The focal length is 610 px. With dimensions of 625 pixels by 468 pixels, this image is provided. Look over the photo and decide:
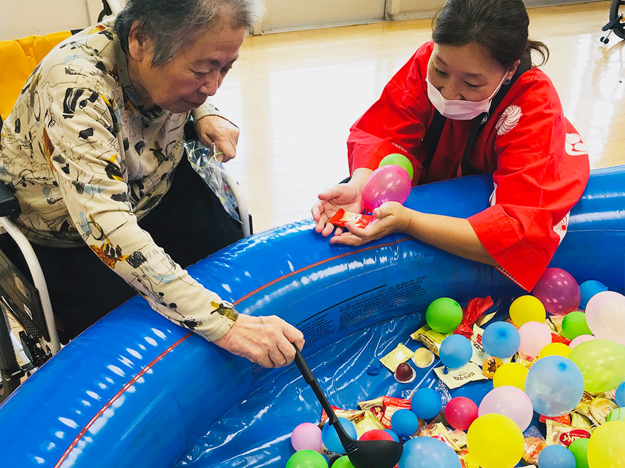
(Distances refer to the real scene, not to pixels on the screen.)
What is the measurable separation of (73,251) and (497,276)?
1.15 m

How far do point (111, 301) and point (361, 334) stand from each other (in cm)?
68

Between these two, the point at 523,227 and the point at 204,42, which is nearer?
the point at 204,42

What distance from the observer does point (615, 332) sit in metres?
1.54

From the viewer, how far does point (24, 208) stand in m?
1.45

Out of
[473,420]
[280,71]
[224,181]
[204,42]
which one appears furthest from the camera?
[280,71]

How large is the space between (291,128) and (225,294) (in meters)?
2.10

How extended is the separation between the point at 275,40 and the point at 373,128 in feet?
9.70

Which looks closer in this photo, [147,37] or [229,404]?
[147,37]

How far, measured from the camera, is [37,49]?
205 cm

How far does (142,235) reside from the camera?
1.22 metres

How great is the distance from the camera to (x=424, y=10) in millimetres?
5031

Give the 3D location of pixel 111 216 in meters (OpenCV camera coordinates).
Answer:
(-0.39, -0.03, 1.19)

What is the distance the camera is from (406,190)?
1642mm

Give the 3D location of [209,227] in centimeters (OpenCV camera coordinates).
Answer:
(-30, -2, 178)

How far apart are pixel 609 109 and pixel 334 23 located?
7.37ft

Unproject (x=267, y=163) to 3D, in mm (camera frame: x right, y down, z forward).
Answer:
(-230, -357, 3107)

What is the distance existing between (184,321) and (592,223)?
1.18m

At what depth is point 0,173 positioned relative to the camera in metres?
1.46

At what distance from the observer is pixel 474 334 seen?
1669 millimetres

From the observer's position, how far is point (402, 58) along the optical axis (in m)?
4.26

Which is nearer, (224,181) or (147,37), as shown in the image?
(147,37)

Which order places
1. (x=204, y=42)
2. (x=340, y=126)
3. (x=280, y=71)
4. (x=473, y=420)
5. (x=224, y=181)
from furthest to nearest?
1. (x=280, y=71)
2. (x=340, y=126)
3. (x=224, y=181)
4. (x=473, y=420)
5. (x=204, y=42)
